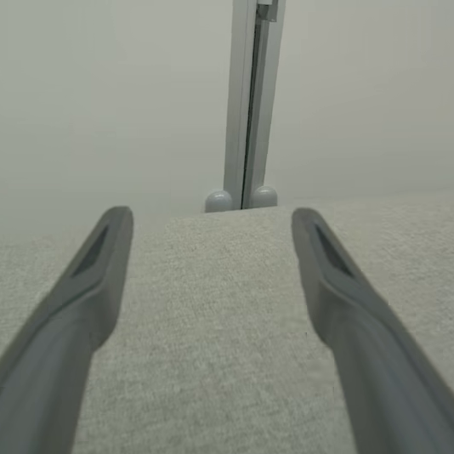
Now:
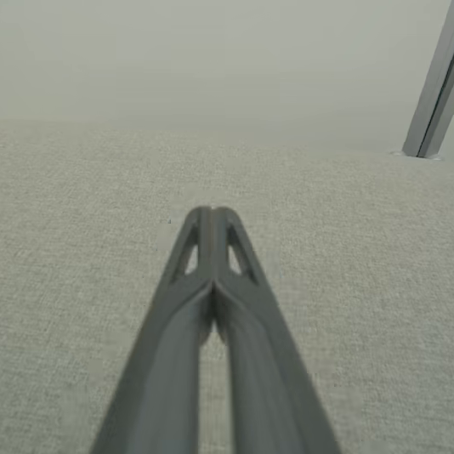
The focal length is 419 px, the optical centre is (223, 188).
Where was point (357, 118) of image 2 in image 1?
[160, 165]
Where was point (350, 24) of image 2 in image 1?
[114, 46]
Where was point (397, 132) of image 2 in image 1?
[213, 171]
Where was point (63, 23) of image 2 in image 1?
out of view
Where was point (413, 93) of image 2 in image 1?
[219, 122]
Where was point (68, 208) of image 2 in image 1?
out of view
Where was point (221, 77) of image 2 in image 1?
out of view
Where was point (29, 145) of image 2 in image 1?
out of view
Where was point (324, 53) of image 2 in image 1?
[90, 89]
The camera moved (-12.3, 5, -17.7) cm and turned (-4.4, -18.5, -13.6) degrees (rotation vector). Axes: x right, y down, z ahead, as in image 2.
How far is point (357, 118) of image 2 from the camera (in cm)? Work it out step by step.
Match in image 1: (160, 165)
Lens distortion: small
Corrected for the turn = (160, 165) rotated by (4.4, 18.5, 13.6) degrees = (307, 134)
Shift in x = 307 - 357 = -50 px
Pixels from centre = 307 - 223 = 84 px
Depth = (focal length · move right - pixels from centre · move ahead) / shift = (419 · (-12.3) - 84 · (-17.7)) / (-50) = (-5153.7 - (-1486.8)) / (-50) = -3666.9 / (-50) = 73.3 cm
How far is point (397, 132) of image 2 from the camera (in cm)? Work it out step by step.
Match in image 1: (213, 171)
Lens distortion: small
Corrected for the turn = (213, 171) rotated by (4.4, 18.5, 13.6) degrees = (360, 152)
Shift in x = 360 - 397 = -37 px
Pixels from centre = 360 - 223 = 137 px
Depth = (focal length · move right - pixels from centre · move ahead) / shift = (419 · (-12.3) - 137 · (-17.7)) / (-37) = (-5153.7 - (-2424.9)) / (-37) = -2728.8 / (-37) = 73.8 cm
